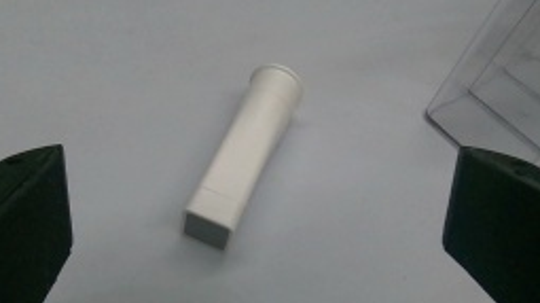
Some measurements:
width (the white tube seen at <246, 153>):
0.8 in.
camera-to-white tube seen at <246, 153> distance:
7.3 in.
